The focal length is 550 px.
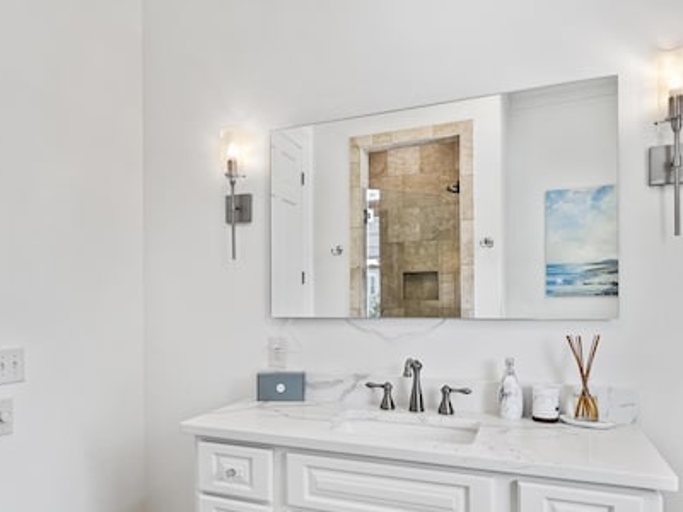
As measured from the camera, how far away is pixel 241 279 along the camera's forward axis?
2381mm

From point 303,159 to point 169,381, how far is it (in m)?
1.17

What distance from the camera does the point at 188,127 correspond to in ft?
8.26

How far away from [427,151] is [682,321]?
991 millimetres

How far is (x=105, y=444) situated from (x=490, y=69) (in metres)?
2.14

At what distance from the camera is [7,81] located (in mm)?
1901

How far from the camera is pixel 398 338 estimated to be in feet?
6.94

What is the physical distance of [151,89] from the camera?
2.60 m

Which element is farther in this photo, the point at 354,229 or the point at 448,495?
the point at 354,229

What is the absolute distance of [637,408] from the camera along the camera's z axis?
5.96 ft

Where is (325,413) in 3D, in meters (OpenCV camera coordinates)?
(-0.06, 0.57, 1.95)

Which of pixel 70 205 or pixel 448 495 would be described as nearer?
pixel 448 495

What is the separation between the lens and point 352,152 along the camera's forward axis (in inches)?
88.1

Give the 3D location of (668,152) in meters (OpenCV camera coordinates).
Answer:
(1.00, -0.31, 1.84)

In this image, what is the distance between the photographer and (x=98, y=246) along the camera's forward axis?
2.28m

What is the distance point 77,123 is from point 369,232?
127cm

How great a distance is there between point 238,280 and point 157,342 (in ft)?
1.69

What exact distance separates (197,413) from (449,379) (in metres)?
1.13

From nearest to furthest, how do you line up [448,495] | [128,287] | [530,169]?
[448,495], [530,169], [128,287]

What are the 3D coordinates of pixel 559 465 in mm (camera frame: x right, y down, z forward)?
(524, 511, 1368)

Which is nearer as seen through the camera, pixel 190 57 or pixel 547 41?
pixel 547 41

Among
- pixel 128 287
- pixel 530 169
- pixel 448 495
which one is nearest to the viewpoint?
pixel 448 495

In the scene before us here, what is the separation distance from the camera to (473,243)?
203 cm
